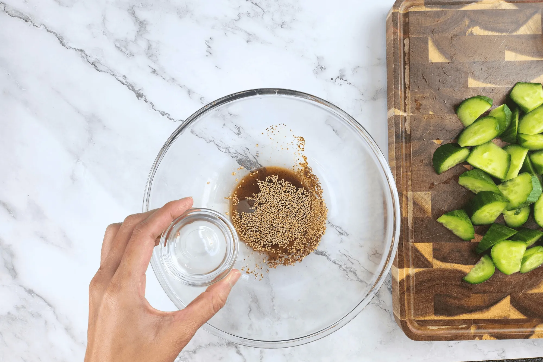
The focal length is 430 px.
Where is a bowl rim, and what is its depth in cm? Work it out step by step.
Location: (392, 194)
Edges: (240, 92), (337, 329)
Apparent size = √((337 − 240)² + (329 − 92)²) = 256 px
Actual size ≈ 23.4 cm
Depth = focal length × actual size ÷ apparent size = 430 × 23.4 ÷ 256 = 39.3 cm
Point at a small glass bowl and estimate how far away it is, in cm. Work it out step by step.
Location: (199, 248)
Edges: (164, 268), (233, 226)
Apparent size = √((233 − 164)² + (268 − 226)²) = 81 px
Actual size ≈ 7.3 cm
Depth = focal length × actual size ÷ apparent size = 430 × 7.3 ÷ 81 = 38.8 cm
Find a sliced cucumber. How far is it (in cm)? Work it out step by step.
Location: (485, 207)
Edges: (469, 216), (505, 198)
Apparent size = √((505 − 469)² + (216 − 198)²) = 40 px
Actual size ≈ 3.9 cm
Depth = focal length × actual size ÷ apparent size = 430 × 3.9 ÷ 40 = 41.9 cm
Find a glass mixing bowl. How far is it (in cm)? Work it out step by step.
Location: (345, 199)
Edges: (232, 95), (336, 327)
Apparent size = √((336 − 232)² + (327 − 95)²) = 254 px
Actual size ≈ 24.5 cm
Depth = focal length × actual size ÷ apparent size = 430 × 24.5 ÷ 254 = 41.5 cm
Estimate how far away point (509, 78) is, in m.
0.431
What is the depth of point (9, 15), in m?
0.461
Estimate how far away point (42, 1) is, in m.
0.458
